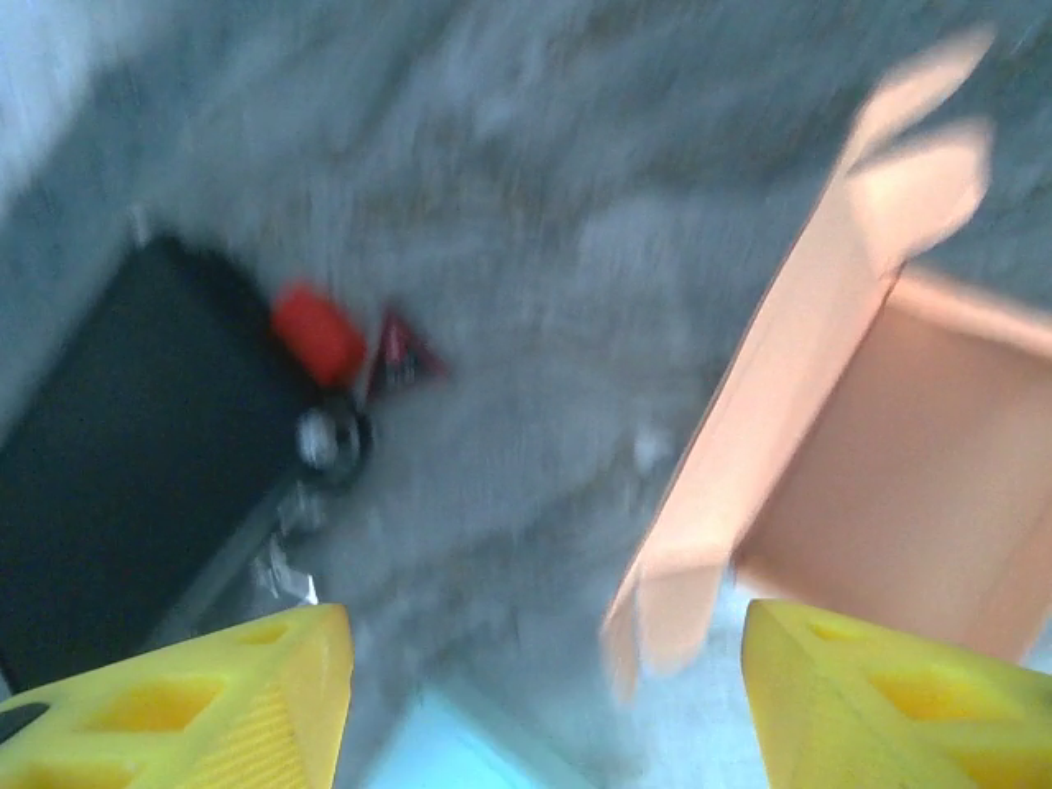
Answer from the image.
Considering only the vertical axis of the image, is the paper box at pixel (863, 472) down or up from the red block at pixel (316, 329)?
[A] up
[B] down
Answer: B
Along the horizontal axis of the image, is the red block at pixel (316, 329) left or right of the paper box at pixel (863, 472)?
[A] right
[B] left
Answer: B
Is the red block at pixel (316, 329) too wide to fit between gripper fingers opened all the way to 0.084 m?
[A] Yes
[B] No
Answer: B
